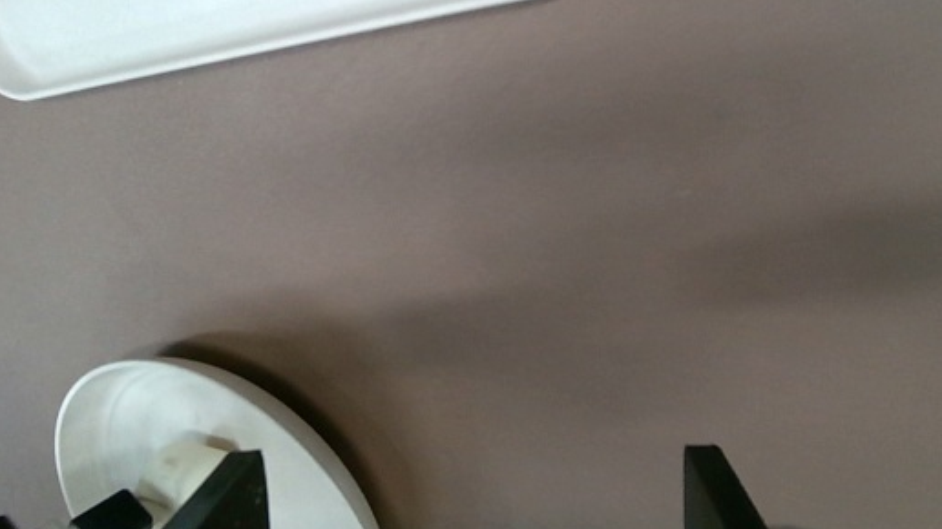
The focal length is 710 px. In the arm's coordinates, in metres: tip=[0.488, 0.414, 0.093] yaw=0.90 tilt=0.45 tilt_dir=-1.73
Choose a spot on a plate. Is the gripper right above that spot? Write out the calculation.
Plate: at (137, 413)
Spot straight below the gripper: (594, 294)
Error right in the picture ~ -0.211 m
Error up in the picture ~ -0.087 m
Picture right, in the arm's axes = (cos(yaw), sin(yaw)) = (cos(0.90), sin(0.90)) = (0.622, 0.783)
Picture up, in the arm's axes = (-sin(yaw), cos(yaw)) = (-0.783, 0.622)
Move = error right * picture right + error up * picture up = -0.211 * (0.622, 0.783) + (-0.087) * (-0.783, 0.622) = (-0.063, -0.219) m
New position = tip + move = (0.488, 0.414) + (-0.063, -0.219) = (0.425, 0.195) m
Distance to move = sqrt((-0.063)**2 + (-0.219)**2) = 0.228 m
Lined up (within 0.02 m)? 0.228 >= 0.02, so no
